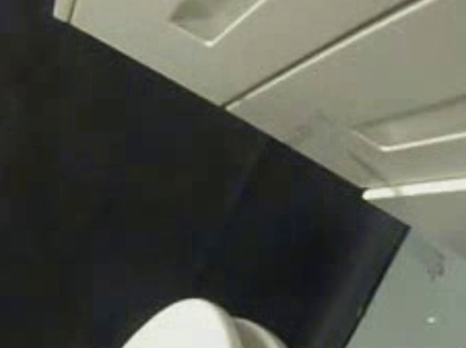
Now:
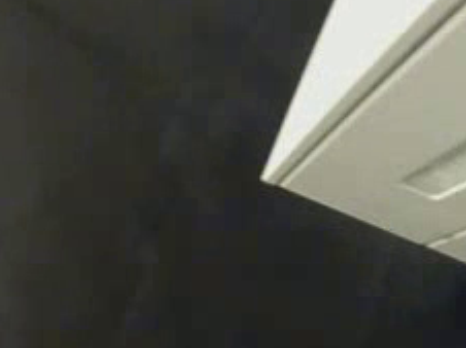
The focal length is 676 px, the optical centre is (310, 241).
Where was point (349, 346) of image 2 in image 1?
[201, 231]
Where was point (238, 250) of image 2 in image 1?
[105, 118]
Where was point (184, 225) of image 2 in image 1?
[49, 86]
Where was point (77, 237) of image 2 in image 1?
out of view
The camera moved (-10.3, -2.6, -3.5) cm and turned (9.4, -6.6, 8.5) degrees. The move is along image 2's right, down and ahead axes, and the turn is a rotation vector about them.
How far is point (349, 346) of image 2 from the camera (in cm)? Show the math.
In image 1: (201, 231)
Lens distortion: too large to triangulate
Estimated depth: about 109.4 cm
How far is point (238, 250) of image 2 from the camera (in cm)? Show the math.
In image 1: (105, 118)
Lens distortion: too large to triangulate
Estimated depth: about 103.2 cm
